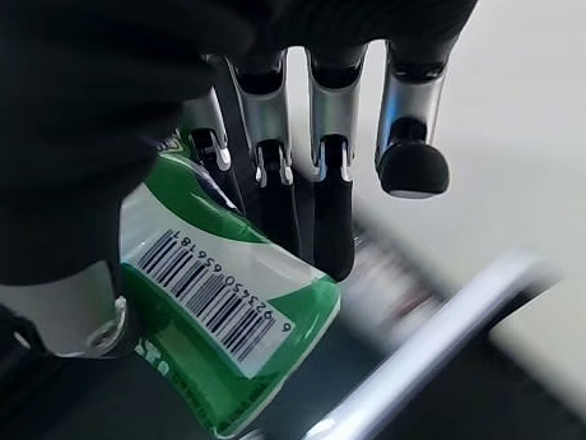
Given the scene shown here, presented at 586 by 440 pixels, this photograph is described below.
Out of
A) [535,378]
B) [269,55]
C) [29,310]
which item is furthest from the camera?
[535,378]

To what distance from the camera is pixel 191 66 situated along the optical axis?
6.4 cm

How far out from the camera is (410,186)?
11.6cm

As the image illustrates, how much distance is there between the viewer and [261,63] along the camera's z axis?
116mm

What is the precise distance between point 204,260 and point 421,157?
69 millimetres

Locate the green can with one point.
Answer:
(217, 320)

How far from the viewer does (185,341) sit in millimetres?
100

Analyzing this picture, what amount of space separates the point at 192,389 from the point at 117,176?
59mm

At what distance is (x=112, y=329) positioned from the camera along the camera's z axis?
9.4 cm

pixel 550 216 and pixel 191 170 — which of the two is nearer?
pixel 191 170

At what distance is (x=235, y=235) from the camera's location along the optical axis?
0.111 meters

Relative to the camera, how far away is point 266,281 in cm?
10.3

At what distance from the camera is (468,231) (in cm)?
63.6

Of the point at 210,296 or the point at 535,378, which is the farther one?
the point at 535,378

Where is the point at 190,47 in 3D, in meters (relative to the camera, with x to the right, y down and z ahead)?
(-0.015, -0.026, 0.061)

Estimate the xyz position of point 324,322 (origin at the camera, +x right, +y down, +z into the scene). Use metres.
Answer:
(0.008, 0.027, 0.105)

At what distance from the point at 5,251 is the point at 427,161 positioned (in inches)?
4.05

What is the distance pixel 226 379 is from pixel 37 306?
0.140 feet
